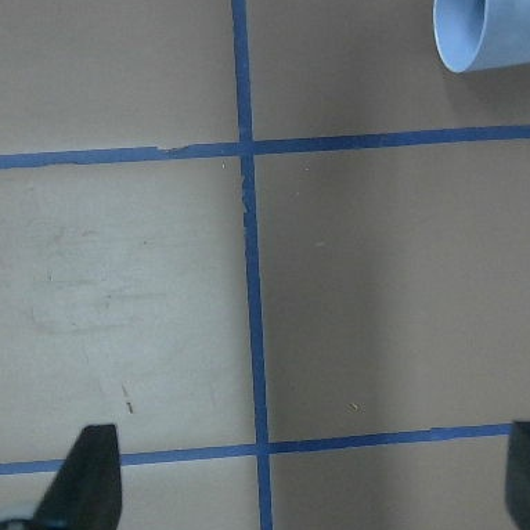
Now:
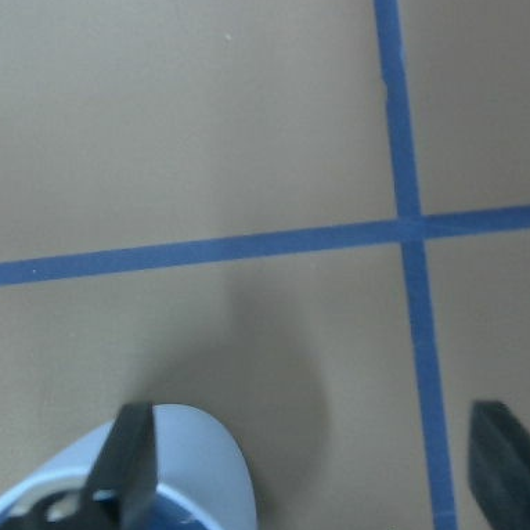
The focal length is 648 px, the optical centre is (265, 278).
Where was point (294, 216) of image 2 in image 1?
out of view
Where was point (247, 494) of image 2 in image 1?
out of view
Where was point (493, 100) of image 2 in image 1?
out of view
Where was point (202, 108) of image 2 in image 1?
out of view
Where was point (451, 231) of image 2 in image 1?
out of view
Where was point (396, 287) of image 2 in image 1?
out of view
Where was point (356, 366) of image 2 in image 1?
out of view
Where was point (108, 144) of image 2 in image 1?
out of view
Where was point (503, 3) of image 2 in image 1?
out of view
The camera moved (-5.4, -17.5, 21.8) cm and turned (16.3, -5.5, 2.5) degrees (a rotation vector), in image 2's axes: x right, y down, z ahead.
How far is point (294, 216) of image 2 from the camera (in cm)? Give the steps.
In image 1: out of view, so can't triangulate
Depth by eye ≈ 26.7 cm
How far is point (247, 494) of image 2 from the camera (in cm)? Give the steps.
In image 1: out of view, so can't triangulate
Depth by eye ≈ 24.0 cm
